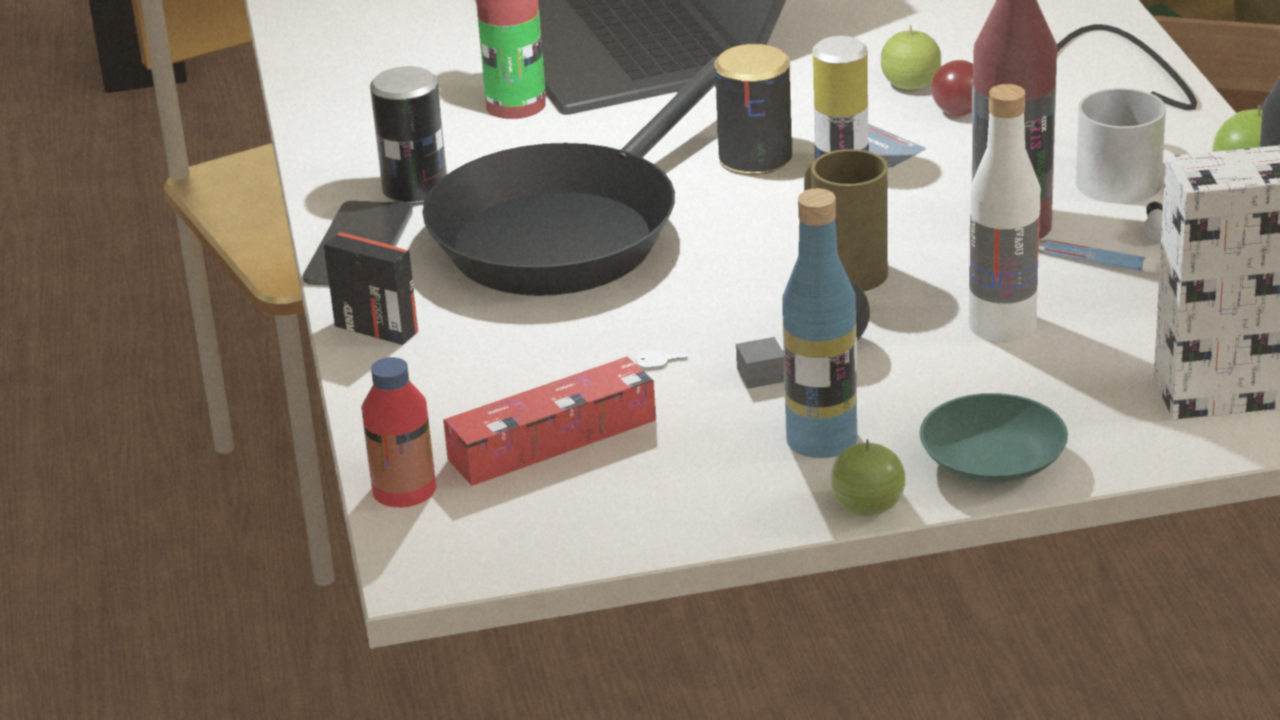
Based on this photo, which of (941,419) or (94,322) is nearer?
(941,419)

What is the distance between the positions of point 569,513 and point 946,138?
715 mm

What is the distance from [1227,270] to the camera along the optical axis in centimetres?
221.1

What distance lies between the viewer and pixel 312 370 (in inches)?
165.19

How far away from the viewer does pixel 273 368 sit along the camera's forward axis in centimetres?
420.7

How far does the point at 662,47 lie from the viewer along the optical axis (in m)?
2.909

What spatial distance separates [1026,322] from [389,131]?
2.144 feet

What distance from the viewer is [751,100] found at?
2636mm

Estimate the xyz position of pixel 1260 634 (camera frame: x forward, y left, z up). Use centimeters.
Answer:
(353.0, -80.4, -35.6)

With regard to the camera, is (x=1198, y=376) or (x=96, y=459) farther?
(x=96, y=459)

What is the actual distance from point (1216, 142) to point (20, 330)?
7.678ft

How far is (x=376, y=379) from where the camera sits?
7.184 feet

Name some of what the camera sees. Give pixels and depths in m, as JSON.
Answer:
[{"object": "can", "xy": [408, 132], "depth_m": 2.625}, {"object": "key", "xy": [657, 359], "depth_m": 2.402}]

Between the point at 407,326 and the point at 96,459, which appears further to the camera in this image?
the point at 96,459

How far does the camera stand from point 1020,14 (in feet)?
7.992

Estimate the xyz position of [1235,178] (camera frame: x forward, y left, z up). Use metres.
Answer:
(2.183, -0.477, 0.145)

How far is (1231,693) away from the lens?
343.5 cm

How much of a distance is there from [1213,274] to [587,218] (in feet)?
2.172
